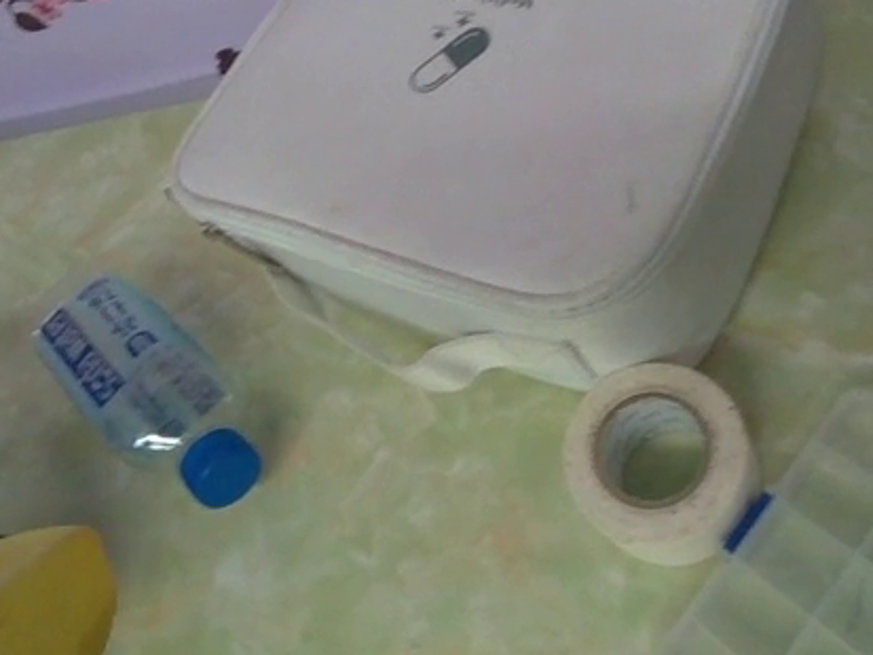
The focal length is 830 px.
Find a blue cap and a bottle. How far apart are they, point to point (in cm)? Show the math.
Blue cap: at (223, 465), depth ≈ 36.1 cm
Bottle: at (132, 370), depth ≈ 38.1 cm
Difference across the image ≈ 6.3 cm
Depth difference = 38.1 − 36.1 = 2.0 cm
Straight-line distance = √(difference across the image² + depth difference²) = √(6.3² + 2.0²) = 6.6 cm
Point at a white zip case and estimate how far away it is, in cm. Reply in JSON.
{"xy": [508, 123], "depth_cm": 32.4}
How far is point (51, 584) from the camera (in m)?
0.08
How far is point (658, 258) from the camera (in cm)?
27.5
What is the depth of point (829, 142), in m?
0.37
